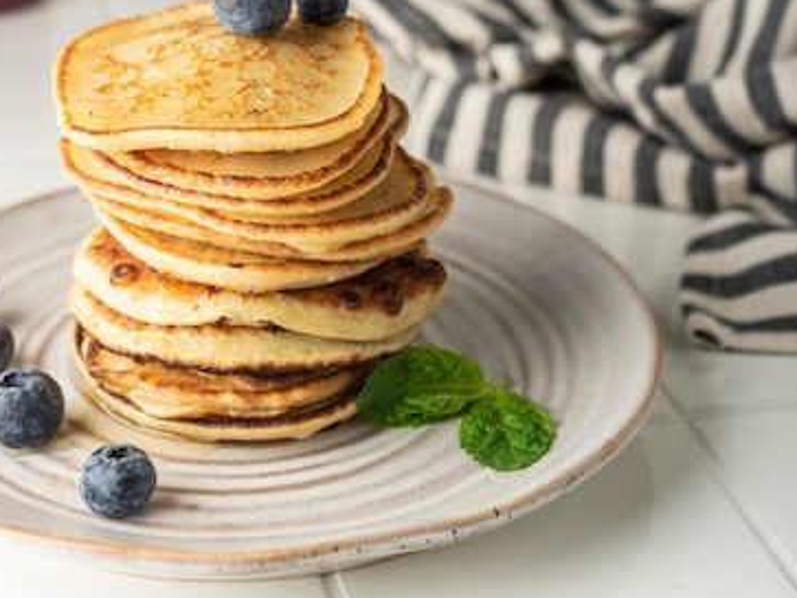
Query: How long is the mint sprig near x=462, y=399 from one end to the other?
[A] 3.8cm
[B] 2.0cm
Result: A
